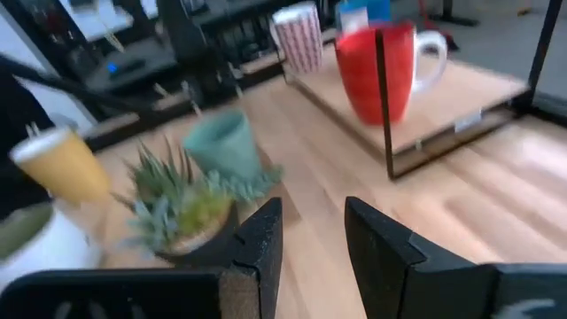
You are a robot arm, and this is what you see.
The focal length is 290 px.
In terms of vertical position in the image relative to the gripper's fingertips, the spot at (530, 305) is further down.
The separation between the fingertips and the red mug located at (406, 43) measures 25.1cm.
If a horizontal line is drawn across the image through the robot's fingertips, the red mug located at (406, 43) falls above it.
